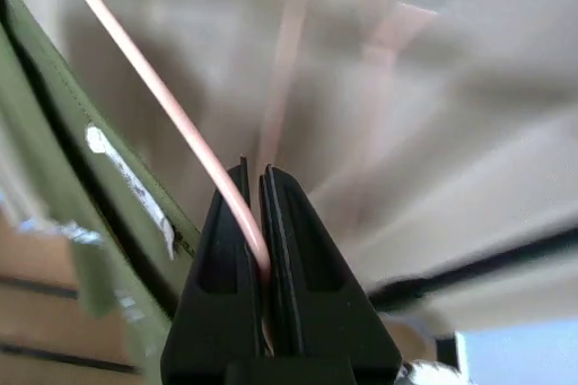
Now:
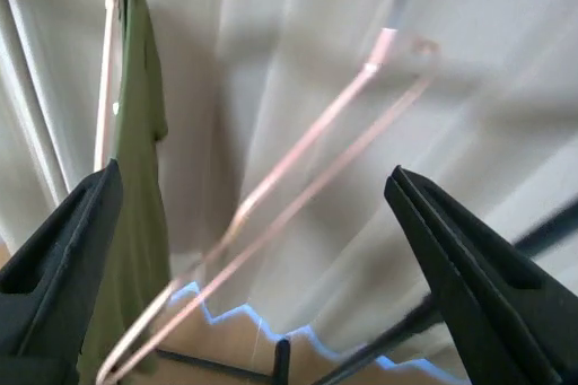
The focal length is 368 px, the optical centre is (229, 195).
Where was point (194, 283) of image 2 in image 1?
hidden
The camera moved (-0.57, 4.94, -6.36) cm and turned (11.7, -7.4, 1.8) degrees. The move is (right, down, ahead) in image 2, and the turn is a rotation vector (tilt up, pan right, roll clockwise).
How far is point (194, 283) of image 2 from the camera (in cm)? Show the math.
Match in image 1: hidden, so can't triangulate
Depth ≈ 116.0 cm
